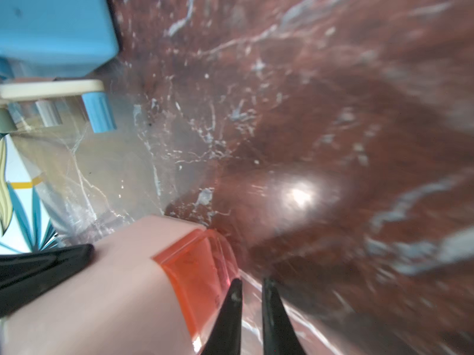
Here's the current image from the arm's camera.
Prompt: By how much, and which way, is the orange tray located at [199, 276] off to the side of the gripper? Use inches. No need to be exact.
Response: left 1

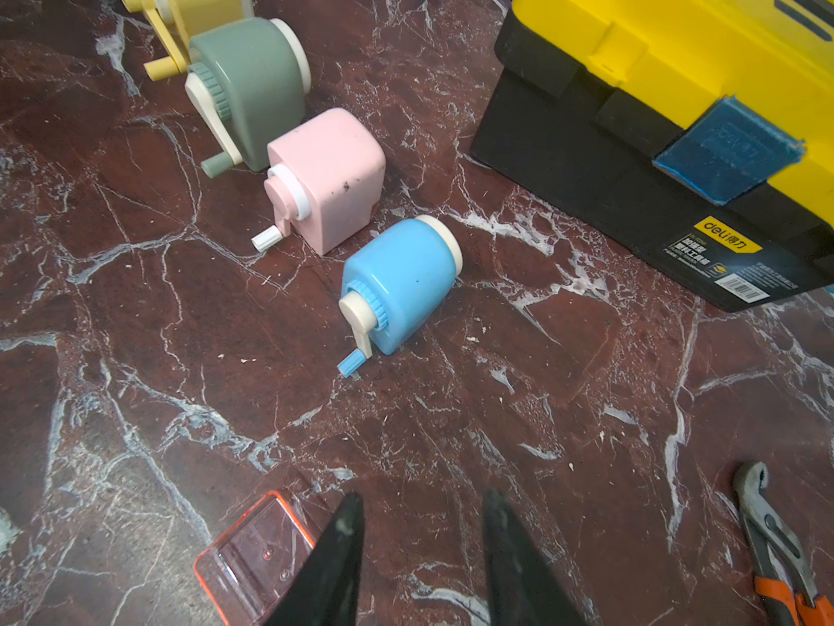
Prompt: By how much, and which way, is the green sharpener located at [249, 82] off to the side of the gripper? Use inches. No need to be exact.
Response: left 5

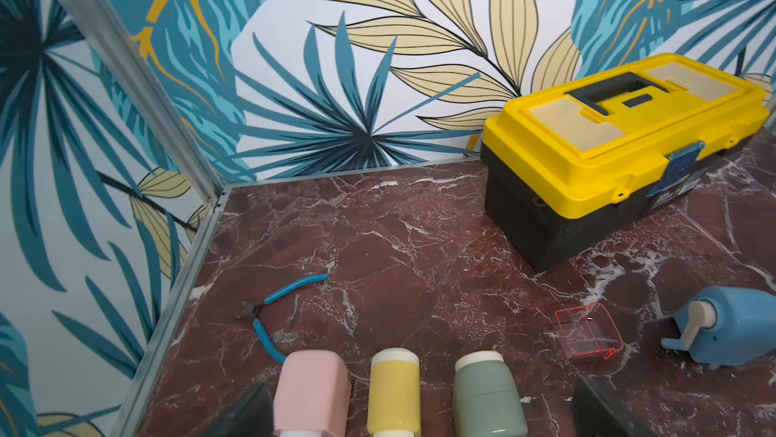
Prompt: By how much, and which way, is the blue sharpener located at [735, 330] off to the side of the gripper? Use inches. No need to be exact.
Response: right 12

